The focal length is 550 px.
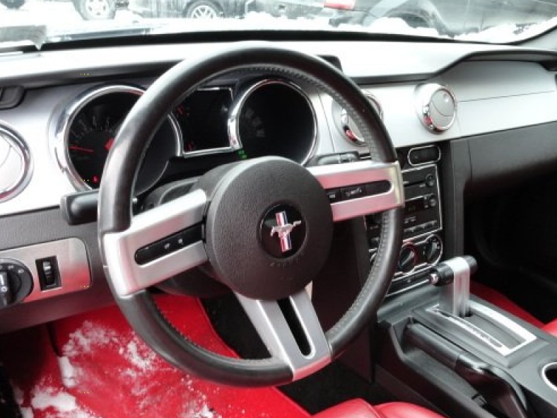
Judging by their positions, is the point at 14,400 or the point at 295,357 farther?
the point at 14,400

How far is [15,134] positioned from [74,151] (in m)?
0.13

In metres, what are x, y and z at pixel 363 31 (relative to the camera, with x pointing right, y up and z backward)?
(0.28, 0.59, -1.80)

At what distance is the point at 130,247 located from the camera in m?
0.78

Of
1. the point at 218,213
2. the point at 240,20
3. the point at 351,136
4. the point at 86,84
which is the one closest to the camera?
the point at 218,213

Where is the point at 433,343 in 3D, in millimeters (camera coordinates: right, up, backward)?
(374, -324, -1316)

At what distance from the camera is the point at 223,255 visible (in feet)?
2.73

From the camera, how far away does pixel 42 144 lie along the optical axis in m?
1.06

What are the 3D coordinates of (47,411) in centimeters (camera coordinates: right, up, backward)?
(-67, -59, -163)

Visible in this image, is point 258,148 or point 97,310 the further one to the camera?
point 97,310

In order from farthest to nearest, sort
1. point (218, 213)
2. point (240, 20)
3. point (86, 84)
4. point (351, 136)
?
1. point (240, 20)
2. point (351, 136)
3. point (86, 84)
4. point (218, 213)

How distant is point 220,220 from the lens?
83 cm

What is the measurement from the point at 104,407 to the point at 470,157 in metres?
1.33

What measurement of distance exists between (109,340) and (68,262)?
0.76 meters

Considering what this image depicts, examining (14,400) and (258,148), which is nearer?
(258,148)

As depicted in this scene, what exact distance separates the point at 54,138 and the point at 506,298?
193 centimetres

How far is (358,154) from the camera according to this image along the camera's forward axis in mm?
1365

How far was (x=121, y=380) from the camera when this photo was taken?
5.71 ft

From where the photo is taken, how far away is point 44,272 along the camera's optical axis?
1.08 meters

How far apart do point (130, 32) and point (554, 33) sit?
1.62 metres

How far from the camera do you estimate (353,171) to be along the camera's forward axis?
3.27 feet

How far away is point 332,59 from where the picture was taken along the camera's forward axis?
4.25 ft
